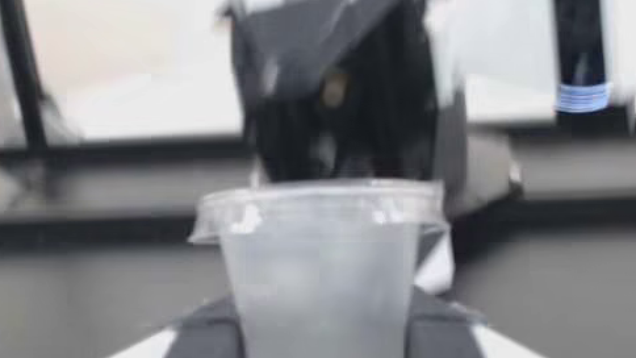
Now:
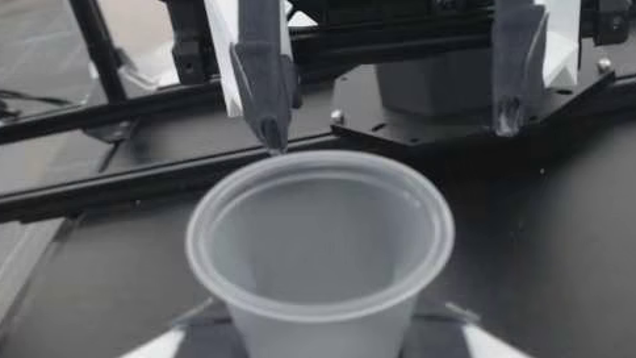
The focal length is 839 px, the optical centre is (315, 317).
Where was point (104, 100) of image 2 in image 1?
[23, 144]
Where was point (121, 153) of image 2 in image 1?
[32, 195]
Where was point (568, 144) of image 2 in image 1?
[474, 244]
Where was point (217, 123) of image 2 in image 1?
[136, 181]
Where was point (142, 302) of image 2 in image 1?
[32, 337]
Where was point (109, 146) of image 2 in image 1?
[21, 187]
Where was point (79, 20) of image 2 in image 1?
[12, 60]
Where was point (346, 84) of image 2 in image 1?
hidden
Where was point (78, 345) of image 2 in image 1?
out of view
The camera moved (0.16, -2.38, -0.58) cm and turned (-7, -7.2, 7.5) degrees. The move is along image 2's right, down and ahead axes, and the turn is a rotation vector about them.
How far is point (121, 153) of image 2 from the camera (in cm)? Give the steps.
In image 1: (32, 195)
Lens distortion: small
Corrected for the turn = (32, 195) rotated by (7, 7.2, -7.5) degrees = (120, 125)
Parallax in y = 125 - 153 = -28 px
Pixels from centre = 125 - 317 = -192 px
Depth = (focal length * move down - pixels from centre * move ahead) / parallax = (839 * (-2.38) - (-192) * (-0.58)) / (-28) = (-1996.82 - 111.36) / (-28) = -2108.18 / (-28) = 75.3 cm
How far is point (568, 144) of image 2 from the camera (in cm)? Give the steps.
In image 1: (474, 244)
Lens distortion: small
Corrected for the turn = (474, 244) rotated by (7, 7.2, -7.5) degrees = (572, 107)
Parallax in y = 107 - 144 = -37 px
Pixels from centre = 107 - 317 = -210 px
Depth = (focal length * move down - pixels from centre * move ahead) / parallax = (839 * (-2.38) - (-210) * (-0.58)) / (-37) = (-1996.82 - 121.8) / (-37) = -2118.62 / (-37) = 57.3 cm
